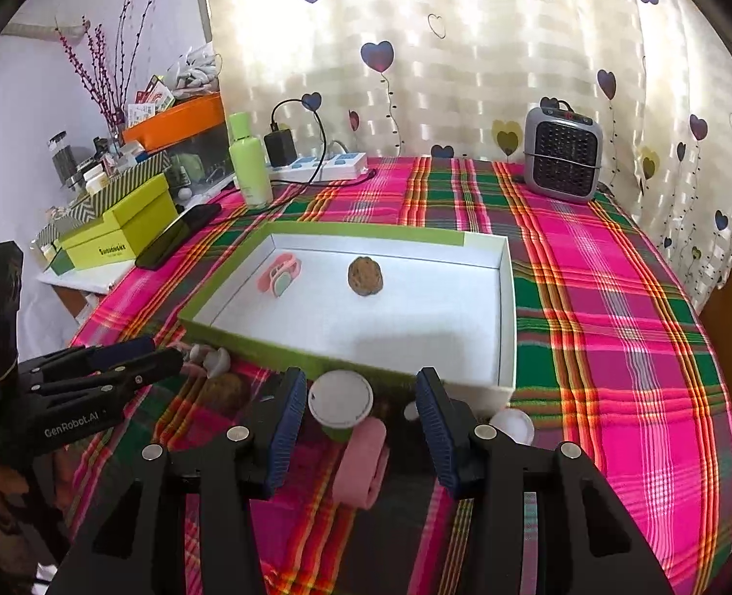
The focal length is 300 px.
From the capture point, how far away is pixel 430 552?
0.11 meters

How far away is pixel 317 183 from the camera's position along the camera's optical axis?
0.47 metres

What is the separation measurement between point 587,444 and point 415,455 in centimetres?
10.9

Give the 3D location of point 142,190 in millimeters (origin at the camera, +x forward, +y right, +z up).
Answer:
(382, -381, 186)

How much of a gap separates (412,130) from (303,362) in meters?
0.51

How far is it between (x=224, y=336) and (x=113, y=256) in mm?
413

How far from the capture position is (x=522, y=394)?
164mm

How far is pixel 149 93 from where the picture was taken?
0.40 m

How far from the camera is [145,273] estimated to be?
34.1 cm

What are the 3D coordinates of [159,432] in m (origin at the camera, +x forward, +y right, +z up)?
(0.166, -0.153, -0.100)

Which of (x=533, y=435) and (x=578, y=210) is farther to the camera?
(x=578, y=210)

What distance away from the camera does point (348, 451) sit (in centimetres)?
13.6

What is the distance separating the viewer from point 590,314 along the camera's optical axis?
0.20 meters

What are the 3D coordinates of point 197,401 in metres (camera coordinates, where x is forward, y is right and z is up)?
(0.187, -0.124, -0.077)

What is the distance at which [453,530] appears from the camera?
0.370 ft

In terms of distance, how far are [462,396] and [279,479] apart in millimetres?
109

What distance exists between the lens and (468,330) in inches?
8.19

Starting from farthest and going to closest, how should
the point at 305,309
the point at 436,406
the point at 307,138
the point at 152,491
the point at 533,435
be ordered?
the point at 307,138
the point at 305,309
the point at 533,435
the point at 436,406
the point at 152,491

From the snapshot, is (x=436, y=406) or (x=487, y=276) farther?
(x=487, y=276)

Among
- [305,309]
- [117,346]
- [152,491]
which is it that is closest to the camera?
[152,491]

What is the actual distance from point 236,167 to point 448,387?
1.339 ft

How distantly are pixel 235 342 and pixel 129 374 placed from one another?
78mm

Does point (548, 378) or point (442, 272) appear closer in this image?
point (548, 378)
